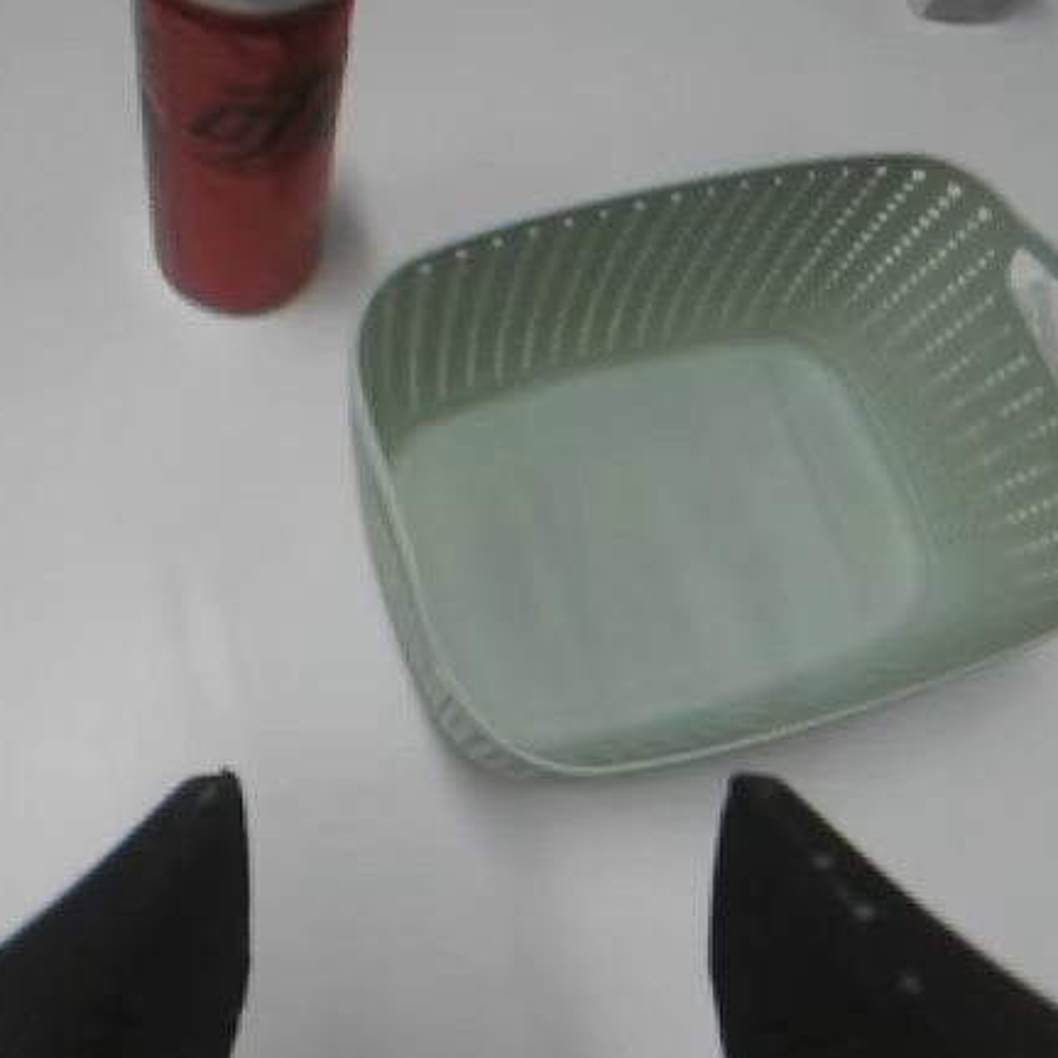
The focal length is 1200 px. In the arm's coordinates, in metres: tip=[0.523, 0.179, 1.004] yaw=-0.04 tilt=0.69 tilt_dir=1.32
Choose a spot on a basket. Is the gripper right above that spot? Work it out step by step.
Basket: pixel (731, 461)
Going straight down, the gripper lands at: (332, 909)
Offset right in the image ≈ 0.128 m
Offset up in the image ≈ 0.144 m
Image right, in the arm's axes = (cos(yaw), sin(yaw)) = (cos(-0.04), sin(-0.04)) = (0.999, -0.040)
Image up, in the arm's axes = (-sin(yaw), cos(yaw)) = (0.040, 0.999)
Move = offset right × image right + offset up × image up = 0.128 × (0.999, -0.040) + 0.144 × (0.040, 0.999) = (0.134, 0.139) m
Target = tip + move = (0.523, 0.179) + (0.134, 0.139) = (0.657, 0.318) m
Length of the move = √(0.134² + 0.139²) = 0.193 m
Lined up (within 0.02 m)? 0.193 ≥ 0.02, so no
